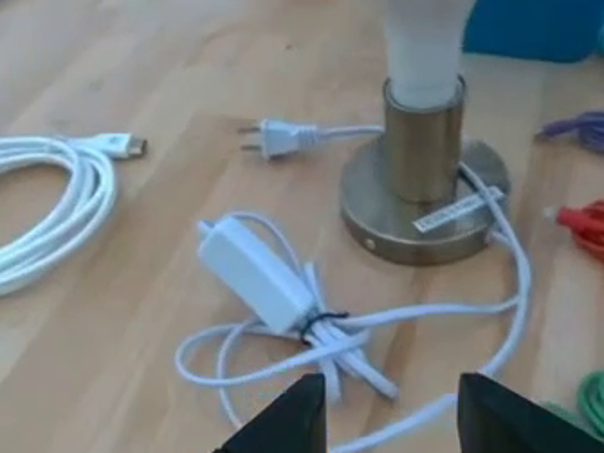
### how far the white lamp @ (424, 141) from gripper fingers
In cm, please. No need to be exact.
It's 21 cm.

